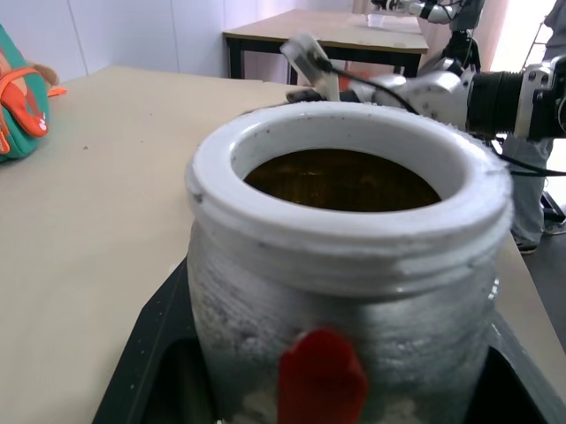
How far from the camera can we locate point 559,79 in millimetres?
279

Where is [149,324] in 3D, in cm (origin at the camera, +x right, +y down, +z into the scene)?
(-2.4, 2.0, 6.3)

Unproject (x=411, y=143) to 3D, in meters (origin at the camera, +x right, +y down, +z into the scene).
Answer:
(0.024, -0.013, 0.065)

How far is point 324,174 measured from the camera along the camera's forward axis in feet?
0.239

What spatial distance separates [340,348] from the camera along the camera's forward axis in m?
0.059

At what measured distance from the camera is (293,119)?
6.5cm

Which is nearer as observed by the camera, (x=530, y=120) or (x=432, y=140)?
(x=432, y=140)

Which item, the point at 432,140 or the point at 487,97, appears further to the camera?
the point at 487,97

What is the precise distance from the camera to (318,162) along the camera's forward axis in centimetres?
7.1

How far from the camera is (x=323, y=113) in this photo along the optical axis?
6.5 cm

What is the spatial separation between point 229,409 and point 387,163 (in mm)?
56

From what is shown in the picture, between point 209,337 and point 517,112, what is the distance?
0.339 metres

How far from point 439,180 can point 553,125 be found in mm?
311

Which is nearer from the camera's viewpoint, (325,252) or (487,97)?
(325,252)

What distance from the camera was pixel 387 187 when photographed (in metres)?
0.072

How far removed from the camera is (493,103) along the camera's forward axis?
30.4cm

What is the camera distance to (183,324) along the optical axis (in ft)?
0.207

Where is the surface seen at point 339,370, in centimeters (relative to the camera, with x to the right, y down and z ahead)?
(1.0, 2.7, 5.9)

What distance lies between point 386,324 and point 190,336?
34 millimetres

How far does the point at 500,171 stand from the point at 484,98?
30.0cm

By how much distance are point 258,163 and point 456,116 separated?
311mm
